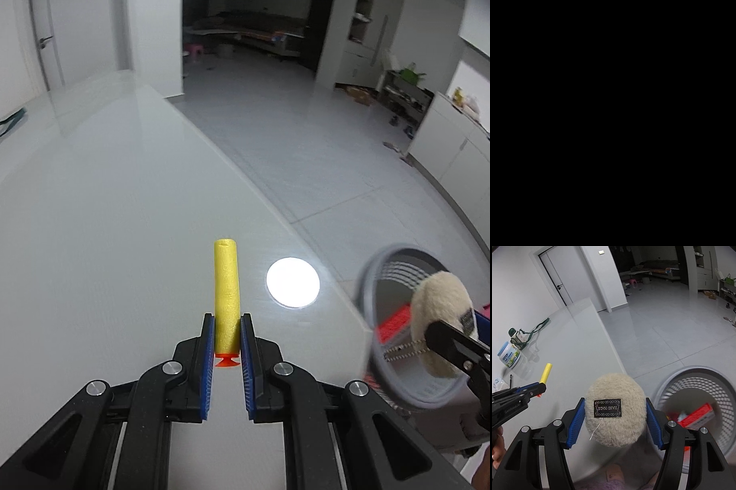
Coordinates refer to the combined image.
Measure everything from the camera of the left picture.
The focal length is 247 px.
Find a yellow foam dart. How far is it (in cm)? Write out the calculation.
Position in the image: (225, 288)
Edge pixels: (227, 238), (227, 366)
Span in the image = 366 - 238 = 128 px
Physical span: about 7.1 cm
Distance from the camera = focal length * physical span / span in the image = 247 * 7.1 / 128 = 13.7 cm
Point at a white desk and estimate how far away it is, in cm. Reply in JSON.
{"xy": [74, 231], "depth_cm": 27.2}
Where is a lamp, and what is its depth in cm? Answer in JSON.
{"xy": [292, 282], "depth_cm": 25.5}
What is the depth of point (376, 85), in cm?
270.7
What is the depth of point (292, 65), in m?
3.170
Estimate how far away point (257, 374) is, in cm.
7.6
